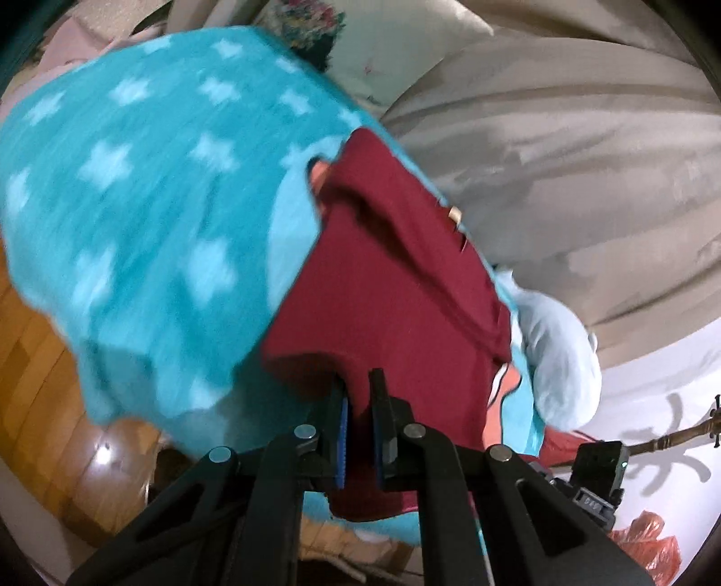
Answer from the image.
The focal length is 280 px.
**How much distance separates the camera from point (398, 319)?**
Around 26.0 cm

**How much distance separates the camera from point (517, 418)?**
Around 46.3 cm

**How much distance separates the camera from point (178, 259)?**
Around 16.9 cm

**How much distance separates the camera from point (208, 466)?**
Around 5.5 cm

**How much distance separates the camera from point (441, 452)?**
Around 6.3 cm

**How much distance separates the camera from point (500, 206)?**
Around 49.1 cm

